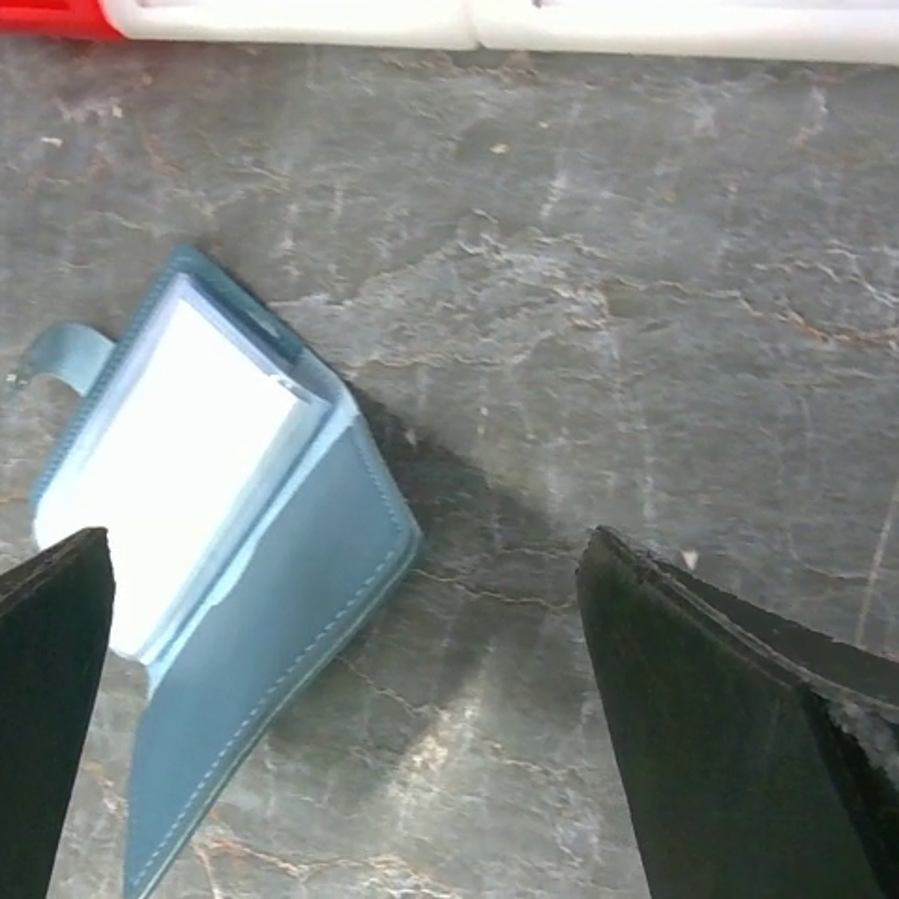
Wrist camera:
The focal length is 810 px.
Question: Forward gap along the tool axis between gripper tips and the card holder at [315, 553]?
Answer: ~1.7cm.

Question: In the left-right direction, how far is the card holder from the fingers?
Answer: Left: 0.7cm.

